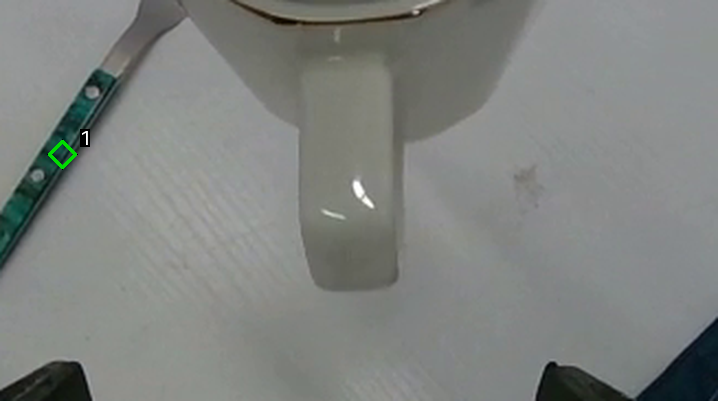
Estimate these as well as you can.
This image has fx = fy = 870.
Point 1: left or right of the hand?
left
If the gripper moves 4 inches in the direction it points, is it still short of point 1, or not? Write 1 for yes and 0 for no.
1
